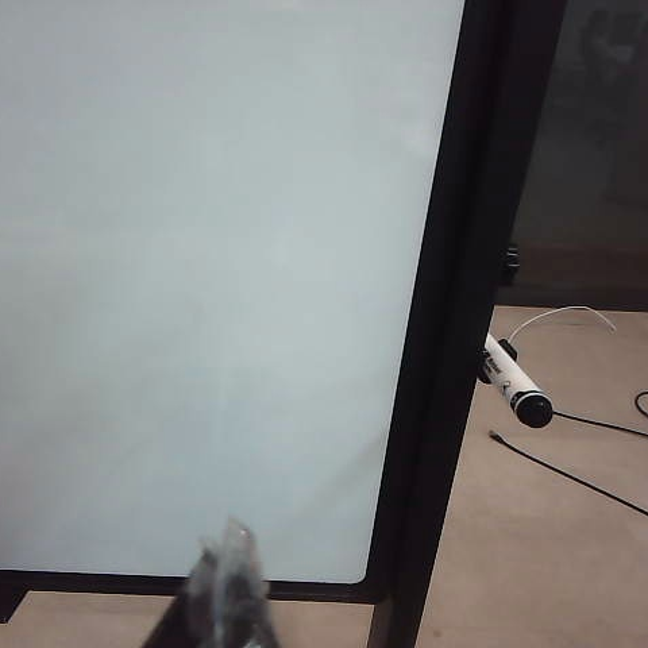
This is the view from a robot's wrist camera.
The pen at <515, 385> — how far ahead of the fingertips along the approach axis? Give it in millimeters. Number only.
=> 160
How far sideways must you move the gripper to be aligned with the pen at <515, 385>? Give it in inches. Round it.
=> 4 to the right
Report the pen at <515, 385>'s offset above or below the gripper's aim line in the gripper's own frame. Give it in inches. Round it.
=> 3 down
